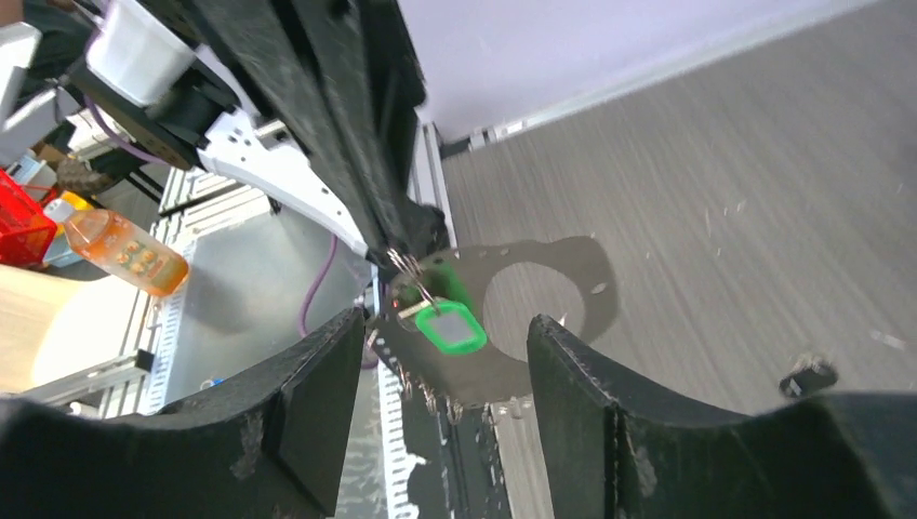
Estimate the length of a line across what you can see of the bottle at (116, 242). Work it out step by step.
Physical span ≈ 7.7 cm
Endpoints: (100, 267), (129, 222)
Span in the image = √((129 − 100)² + (267 − 222)²) = 54 px
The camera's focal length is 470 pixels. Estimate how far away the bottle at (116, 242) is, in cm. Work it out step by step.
Depth = focal length × physical span ÷ span in the image = 470 × 7.7 ÷ 54 = 67.0 cm
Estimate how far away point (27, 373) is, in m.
1.378
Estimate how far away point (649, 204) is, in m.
0.572
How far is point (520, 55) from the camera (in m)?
0.710
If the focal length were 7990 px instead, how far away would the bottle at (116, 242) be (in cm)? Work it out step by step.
Depth = focal length × physical span ÷ span in the image = 7990 × 7.7 ÷ 54 = 1139.3 cm
